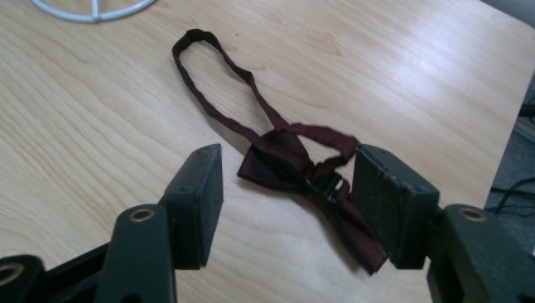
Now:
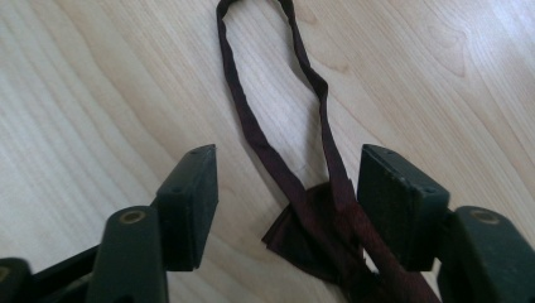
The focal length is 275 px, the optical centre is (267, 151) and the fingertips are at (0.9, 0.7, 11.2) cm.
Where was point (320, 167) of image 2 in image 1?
[266, 124]
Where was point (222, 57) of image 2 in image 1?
[183, 78]
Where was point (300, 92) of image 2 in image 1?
[238, 86]
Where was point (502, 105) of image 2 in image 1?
[373, 63]
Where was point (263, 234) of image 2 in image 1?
[236, 172]
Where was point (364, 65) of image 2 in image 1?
[274, 63]
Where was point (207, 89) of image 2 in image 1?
[176, 98]
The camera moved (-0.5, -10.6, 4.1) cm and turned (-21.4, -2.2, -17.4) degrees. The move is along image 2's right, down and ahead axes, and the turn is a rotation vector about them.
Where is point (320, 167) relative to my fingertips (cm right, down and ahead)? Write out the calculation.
In image 1: (266, 124)
Lens distortion: small
Without the rotation = (266, 124) rotated by (21.4, 2.2, 17.4) degrees = (303, 15)
Disparity in y = 15 - 167 = -152 px
Pixels from centre = 15 - 151 = -136 px
Depth = (focal length * move down - pixels from centre * move ahead) / disparity = (275 * (-10.6) - (-136) * 4.1) / (-152) = (-2915 - (-557.6)) / (-152) = -2357.4 / (-152) = 15.5 cm
Right of the camera = (x - centre x) * depth / focal length = (320 - 267) * 15.5 / 275 = 3.0 cm
Down from the camera = (y - centre y) * depth / focal length = (167 - 151) * 15.5 / 275 = 0.9 cm
Offset = (right, down, depth) - fingertips = (3.0, 0.9, 15.5) - (0.9, 0.7, 11.2) = (2.1, 0.2, 4.3) cm
Between the fingers? no
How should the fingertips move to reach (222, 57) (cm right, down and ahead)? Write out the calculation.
In image 1: (183, 78)
Lens distortion: small
Without the rotation = (183, 78) rotated by (21.4, 2.2, 17.4) degrees = (226, -75)
Disparity in y = -75 - 57 = -132 px
Pixels from centre = -75 - 151 = -226 px
Depth = (focal length * move down - pixels from centre * move ahead) / disparity = (275 * (-10.6) - (-226) * 4.1) / (-132) = (-2915 - (-926.6)) / (-132) = -1988.4 / (-132) = 15.1 cm
Right of the camera = (x - centre x) * depth / focal length = (222 - 267) * 15.1 / 275 = -2.5 cm
Down from the camera = (y - centre y) * depth / focal length = (57 - 151) * 15.1 / 275 = -5.2 cm
Offset = (right, down, depth) - fingertips = (-2.5, -5.2, 15.1) - (0.9, 0.7, 11.2) = (-3.4, -5.9, 3.9) cm
Between the fingers? no
